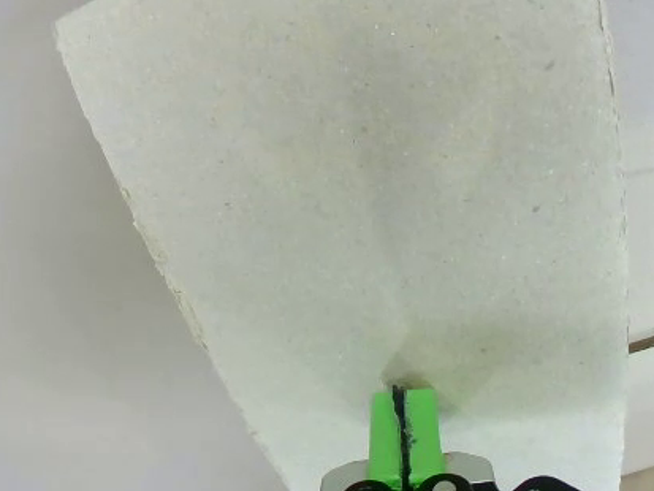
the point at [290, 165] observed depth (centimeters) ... 11.9
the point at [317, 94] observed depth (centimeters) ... 11.0
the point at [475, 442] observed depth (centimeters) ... 15.5
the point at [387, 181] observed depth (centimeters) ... 11.8
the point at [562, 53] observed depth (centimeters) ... 9.7
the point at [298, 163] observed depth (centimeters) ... 11.8
